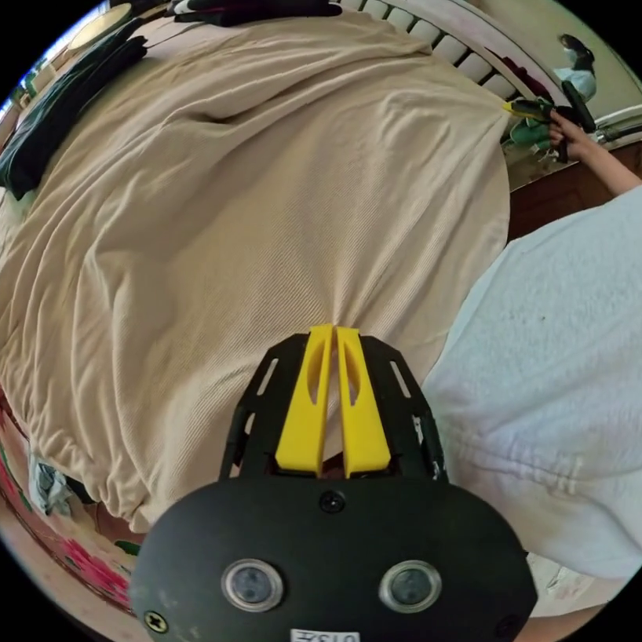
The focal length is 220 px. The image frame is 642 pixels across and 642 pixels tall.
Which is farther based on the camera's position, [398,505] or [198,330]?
[198,330]

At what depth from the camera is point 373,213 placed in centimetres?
15.7

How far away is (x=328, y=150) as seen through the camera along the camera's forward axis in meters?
0.149

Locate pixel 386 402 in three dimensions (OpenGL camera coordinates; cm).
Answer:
(2.5, -3.1, -7.8)

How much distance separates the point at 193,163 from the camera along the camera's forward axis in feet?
0.405

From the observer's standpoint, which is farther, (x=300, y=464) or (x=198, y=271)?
(x=198, y=271)

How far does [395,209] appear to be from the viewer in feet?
0.536

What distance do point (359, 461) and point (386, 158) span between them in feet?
0.708

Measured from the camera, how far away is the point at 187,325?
0.450 ft

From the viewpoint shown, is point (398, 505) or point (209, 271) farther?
point (209, 271)

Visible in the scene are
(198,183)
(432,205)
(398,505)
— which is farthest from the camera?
(432,205)

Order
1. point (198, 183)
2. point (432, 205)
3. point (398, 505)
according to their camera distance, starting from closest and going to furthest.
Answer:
1. point (398, 505)
2. point (198, 183)
3. point (432, 205)

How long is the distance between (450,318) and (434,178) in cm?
13.9

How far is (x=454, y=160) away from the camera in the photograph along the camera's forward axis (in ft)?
0.593

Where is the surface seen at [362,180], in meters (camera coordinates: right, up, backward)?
(0.032, 0.111, -0.153)

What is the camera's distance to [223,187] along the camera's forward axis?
13.4cm

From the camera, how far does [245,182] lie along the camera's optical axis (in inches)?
5.39

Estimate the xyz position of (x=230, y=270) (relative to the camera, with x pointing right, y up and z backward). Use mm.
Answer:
(-60, 34, -139)

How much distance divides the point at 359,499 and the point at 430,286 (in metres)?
0.177

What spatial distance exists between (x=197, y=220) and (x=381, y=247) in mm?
136

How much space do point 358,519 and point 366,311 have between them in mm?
138

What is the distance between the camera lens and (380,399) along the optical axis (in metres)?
0.079
